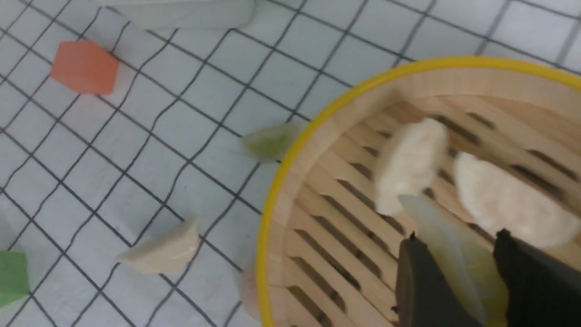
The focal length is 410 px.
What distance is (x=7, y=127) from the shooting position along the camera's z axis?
400mm

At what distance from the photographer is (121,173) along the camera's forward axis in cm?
34.1

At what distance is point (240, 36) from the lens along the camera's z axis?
1.155 feet

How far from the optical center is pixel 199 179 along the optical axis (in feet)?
1.043

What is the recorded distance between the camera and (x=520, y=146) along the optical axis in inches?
9.23

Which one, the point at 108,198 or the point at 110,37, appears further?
the point at 110,37

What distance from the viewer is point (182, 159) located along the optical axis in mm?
328

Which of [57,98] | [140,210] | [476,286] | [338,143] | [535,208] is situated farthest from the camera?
[57,98]

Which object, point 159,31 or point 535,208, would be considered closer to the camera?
point 535,208

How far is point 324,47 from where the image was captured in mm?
327

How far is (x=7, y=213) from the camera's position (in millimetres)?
362

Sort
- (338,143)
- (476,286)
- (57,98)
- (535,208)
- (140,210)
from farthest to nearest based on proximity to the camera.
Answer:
(57,98) > (140,210) > (338,143) > (535,208) > (476,286)

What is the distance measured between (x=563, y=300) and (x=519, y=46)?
24.6 centimetres

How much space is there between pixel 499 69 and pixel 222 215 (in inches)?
7.94

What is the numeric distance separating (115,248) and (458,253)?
27.9 cm

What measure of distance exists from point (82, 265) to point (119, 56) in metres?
0.192

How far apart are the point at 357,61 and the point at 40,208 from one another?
0.960ft

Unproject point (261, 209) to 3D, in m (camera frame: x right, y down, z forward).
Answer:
(-0.027, 0.027, 0.295)

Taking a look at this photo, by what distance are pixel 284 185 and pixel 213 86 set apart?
14.9 cm

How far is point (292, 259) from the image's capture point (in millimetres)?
251

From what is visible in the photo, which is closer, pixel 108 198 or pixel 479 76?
pixel 479 76

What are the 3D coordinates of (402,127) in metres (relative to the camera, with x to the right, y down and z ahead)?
(0.062, -0.026, 0.246)

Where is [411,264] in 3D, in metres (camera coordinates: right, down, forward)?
(0.026, 0.022, 0.097)
